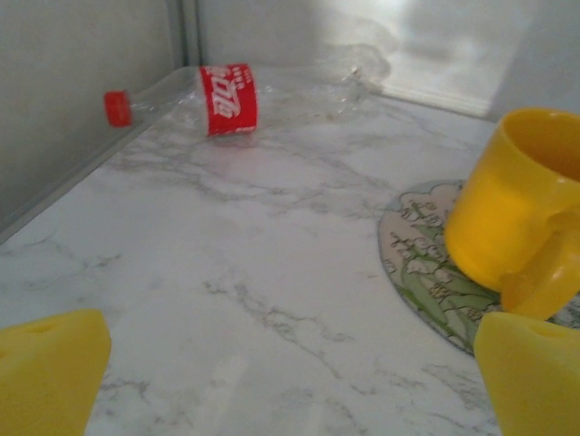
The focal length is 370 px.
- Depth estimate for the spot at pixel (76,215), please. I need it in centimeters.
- 26.7 cm.
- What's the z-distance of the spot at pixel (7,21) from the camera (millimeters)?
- 262 mm.
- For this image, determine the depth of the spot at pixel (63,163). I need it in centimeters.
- 34.2 cm.
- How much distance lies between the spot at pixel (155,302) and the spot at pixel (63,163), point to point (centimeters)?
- 20.6 cm.
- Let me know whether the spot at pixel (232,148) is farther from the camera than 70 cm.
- No.
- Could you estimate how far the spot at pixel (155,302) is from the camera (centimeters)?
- 22.2 cm.
